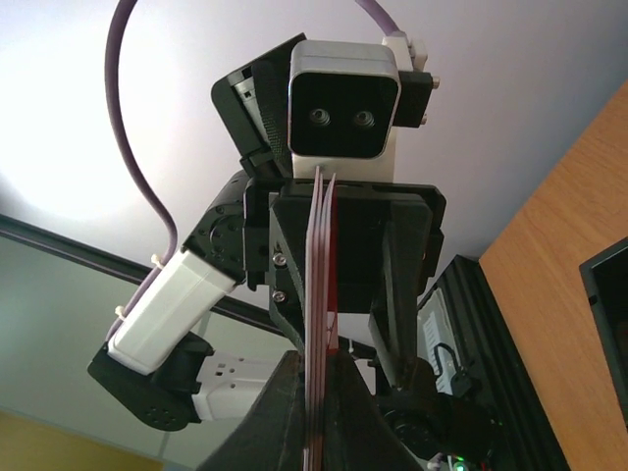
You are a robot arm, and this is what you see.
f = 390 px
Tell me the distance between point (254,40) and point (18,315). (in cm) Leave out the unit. 100.5
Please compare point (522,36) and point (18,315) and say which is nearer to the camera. point (522,36)
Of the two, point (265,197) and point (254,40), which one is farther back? point (254,40)
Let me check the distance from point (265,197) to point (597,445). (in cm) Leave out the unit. 34.3
